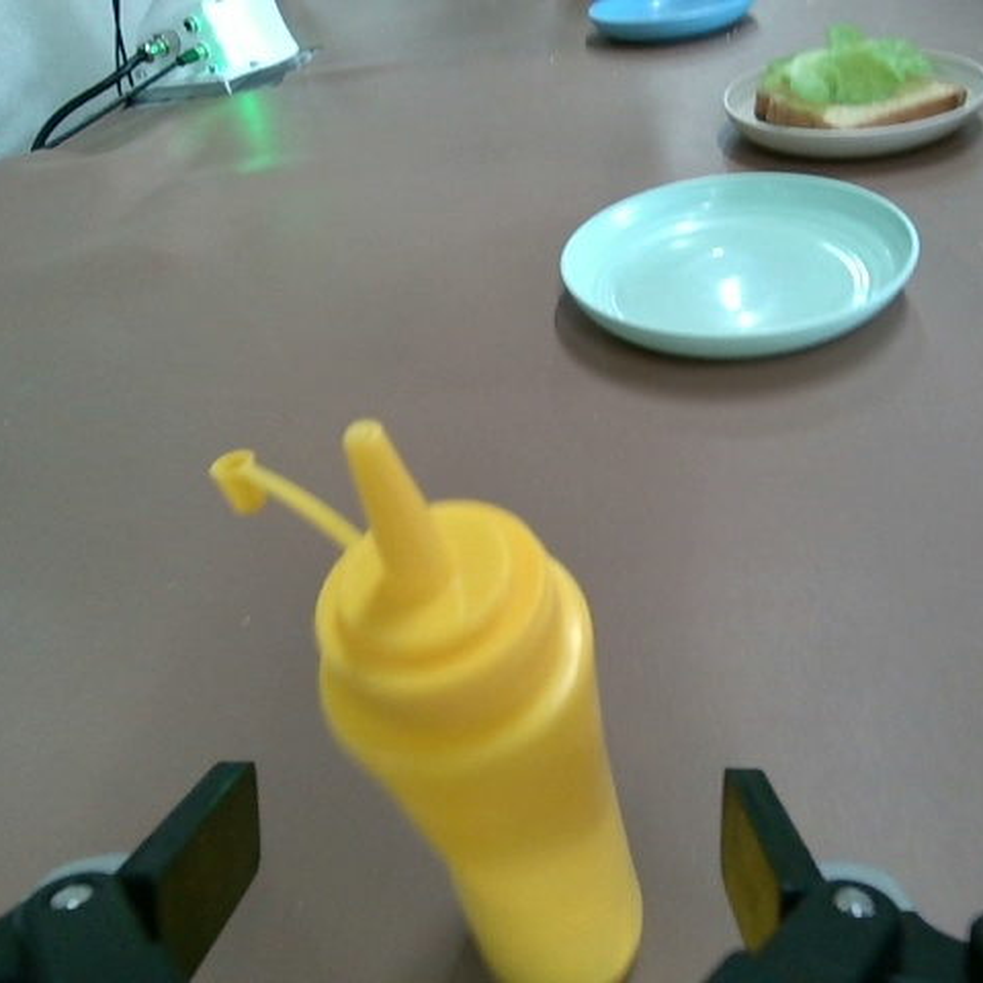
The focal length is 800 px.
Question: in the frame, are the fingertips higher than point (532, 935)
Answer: Yes.

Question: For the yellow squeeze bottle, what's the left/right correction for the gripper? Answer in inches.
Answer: From here, 0.1 in left.

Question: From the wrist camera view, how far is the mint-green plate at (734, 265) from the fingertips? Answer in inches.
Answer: Something like 15.2 in.

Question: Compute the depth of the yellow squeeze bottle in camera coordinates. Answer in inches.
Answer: Its depth is about 4.4 in.

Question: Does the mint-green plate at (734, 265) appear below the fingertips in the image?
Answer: No.

